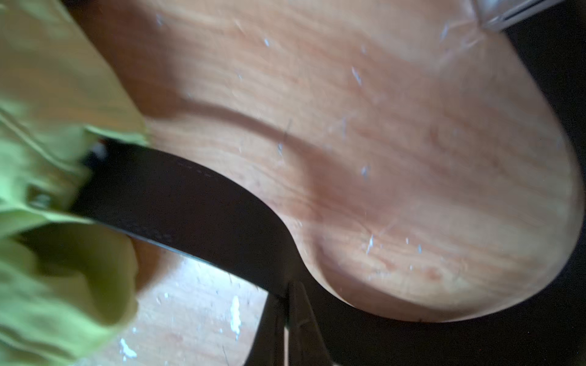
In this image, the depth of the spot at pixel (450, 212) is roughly 12.3 cm.
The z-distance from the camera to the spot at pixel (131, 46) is 11.2 cm.
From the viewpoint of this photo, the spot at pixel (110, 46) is 11.2 cm away.
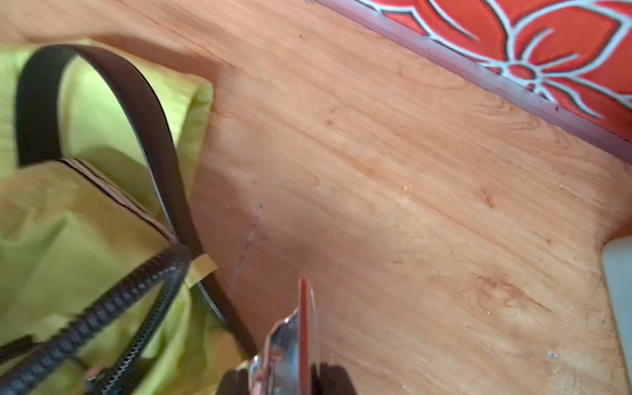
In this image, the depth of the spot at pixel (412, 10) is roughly 37.8 cm.
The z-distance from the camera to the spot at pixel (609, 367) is 35.0 cm.
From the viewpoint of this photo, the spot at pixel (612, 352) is 35.2 cm away.
